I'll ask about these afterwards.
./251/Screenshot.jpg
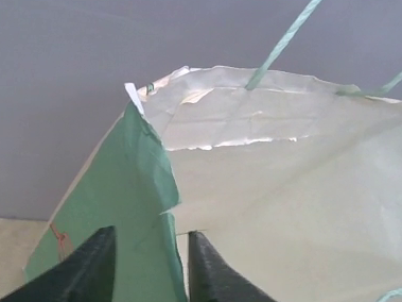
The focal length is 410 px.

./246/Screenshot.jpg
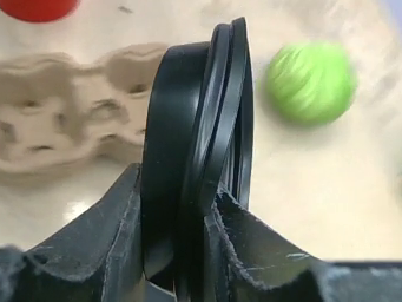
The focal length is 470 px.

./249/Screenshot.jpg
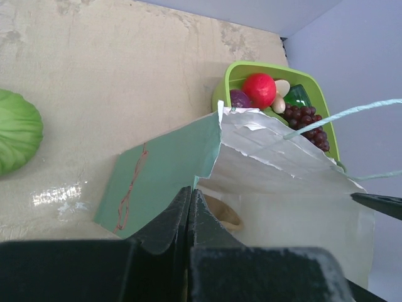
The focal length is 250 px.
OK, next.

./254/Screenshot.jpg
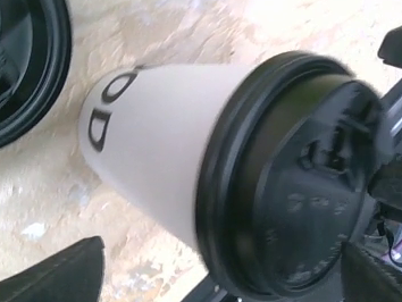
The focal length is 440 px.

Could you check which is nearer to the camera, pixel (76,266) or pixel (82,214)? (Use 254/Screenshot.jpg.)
Pixel (76,266).
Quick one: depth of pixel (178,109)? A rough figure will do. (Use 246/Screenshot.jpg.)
Approximately 0.12 meters.
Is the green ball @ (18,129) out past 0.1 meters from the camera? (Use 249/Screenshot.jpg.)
Yep.
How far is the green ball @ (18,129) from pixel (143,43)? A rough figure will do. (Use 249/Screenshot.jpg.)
Approximately 0.28 meters.
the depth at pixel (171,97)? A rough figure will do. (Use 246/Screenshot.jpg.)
Approximately 0.12 meters.
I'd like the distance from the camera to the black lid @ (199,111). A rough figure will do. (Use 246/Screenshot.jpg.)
Approximately 0.11 meters.
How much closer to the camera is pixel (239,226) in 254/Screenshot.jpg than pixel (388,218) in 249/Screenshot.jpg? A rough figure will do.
0.51 meters.
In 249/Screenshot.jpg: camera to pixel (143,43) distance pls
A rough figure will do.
Approximately 0.46 meters.
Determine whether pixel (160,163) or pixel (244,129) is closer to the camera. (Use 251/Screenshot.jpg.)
Pixel (160,163).
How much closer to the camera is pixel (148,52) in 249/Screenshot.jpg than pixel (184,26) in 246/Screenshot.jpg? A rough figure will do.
0.12 meters.
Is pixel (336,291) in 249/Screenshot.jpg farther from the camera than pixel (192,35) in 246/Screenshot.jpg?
Nope.
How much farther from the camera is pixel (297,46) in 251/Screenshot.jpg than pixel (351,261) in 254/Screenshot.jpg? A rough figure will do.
0.13 meters.
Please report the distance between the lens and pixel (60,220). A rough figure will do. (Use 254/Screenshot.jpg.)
Approximately 0.22 meters.
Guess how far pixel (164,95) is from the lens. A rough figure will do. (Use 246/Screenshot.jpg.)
Approximately 0.12 meters.
